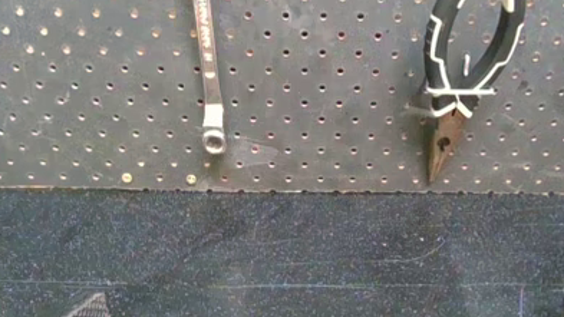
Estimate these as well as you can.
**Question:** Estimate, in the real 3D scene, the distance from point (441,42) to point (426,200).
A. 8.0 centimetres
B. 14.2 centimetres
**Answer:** B. 14.2 centimetres

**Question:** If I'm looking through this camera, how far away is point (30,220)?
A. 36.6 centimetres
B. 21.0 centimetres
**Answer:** A. 36.6 centimetres

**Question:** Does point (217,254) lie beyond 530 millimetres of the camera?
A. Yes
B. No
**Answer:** B. No

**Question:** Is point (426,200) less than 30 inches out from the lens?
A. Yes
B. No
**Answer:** A. Yes

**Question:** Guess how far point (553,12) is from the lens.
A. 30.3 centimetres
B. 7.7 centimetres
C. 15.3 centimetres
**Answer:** A. 30.3 centimetres

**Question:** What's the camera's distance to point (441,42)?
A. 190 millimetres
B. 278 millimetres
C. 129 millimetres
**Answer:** B. 278 millimetres

